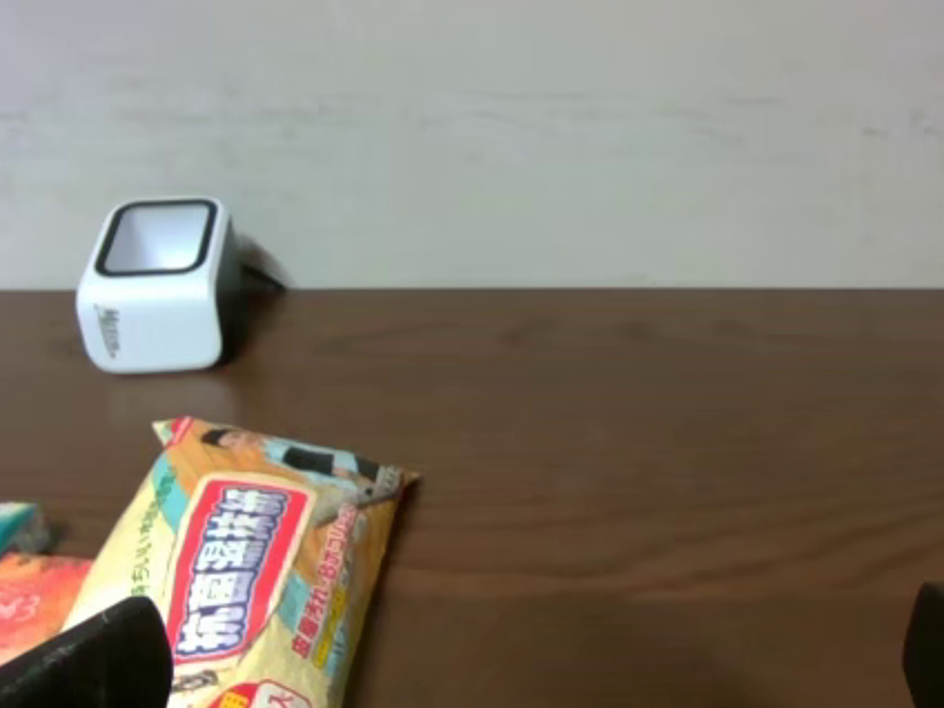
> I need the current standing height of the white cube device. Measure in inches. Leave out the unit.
3.4
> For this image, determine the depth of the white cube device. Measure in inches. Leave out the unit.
18.2
